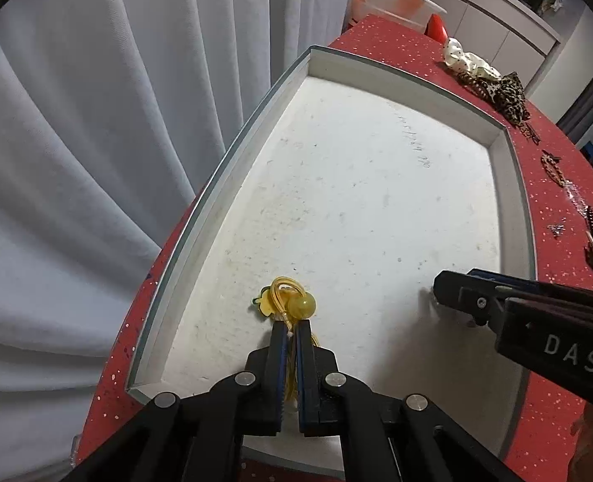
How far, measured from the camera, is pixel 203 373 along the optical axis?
0.116 metres

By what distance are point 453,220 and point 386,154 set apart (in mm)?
69

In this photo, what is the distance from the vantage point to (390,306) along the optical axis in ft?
0.443

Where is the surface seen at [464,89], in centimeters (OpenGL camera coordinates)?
(23.3, 21.8, -26.0)

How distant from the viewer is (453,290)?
0.118 metres

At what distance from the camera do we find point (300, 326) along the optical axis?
4.29 inches

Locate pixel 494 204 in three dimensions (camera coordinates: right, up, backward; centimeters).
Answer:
(17.0, 3.5, -17.4)

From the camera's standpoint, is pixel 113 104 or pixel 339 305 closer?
pixel 339 305

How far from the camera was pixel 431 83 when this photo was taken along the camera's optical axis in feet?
0.605

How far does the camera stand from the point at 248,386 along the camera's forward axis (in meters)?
0.069

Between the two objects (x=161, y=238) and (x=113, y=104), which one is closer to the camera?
(x=113, y=104)

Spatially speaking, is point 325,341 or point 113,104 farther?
point 113,104

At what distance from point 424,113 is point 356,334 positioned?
215 millimetres

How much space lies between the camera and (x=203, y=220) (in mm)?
130

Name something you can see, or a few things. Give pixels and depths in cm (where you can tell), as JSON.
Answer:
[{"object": "yellow hair tie", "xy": [289, 300]}, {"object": "pale curtain", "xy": [81, 143]}, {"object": "tray", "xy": [513, 210], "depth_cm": 15.3}]

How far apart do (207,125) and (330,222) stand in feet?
1.027

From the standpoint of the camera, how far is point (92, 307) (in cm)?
30.4
